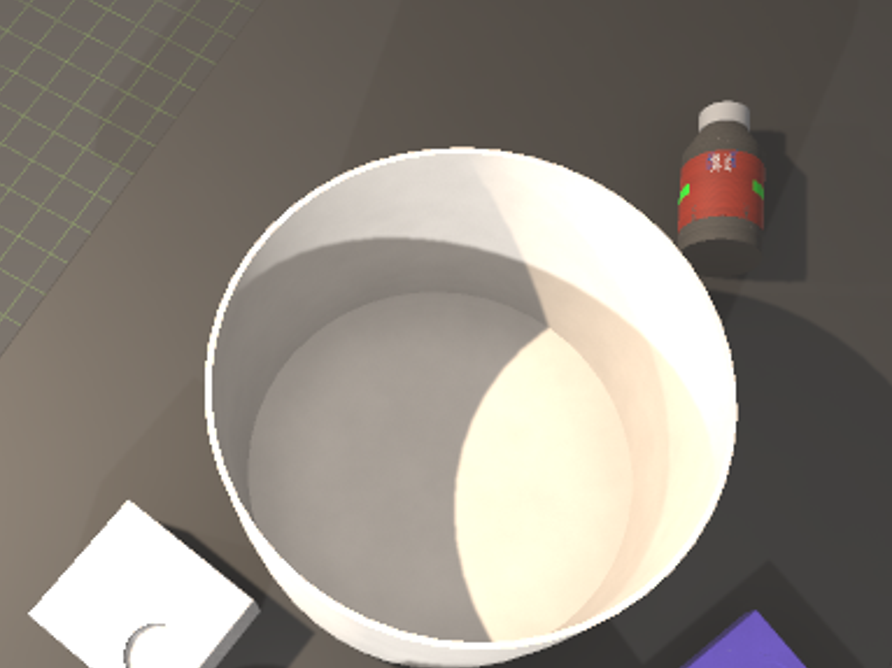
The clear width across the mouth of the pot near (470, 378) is 23 cm.
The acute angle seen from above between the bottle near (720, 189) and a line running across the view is 83 degrees.
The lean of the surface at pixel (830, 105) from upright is 90 degrees.
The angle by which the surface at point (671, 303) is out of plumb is 0 degrees.
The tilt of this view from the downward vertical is 23 degrees.
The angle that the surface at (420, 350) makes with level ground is 0 degrees.
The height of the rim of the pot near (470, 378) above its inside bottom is 15 cm.
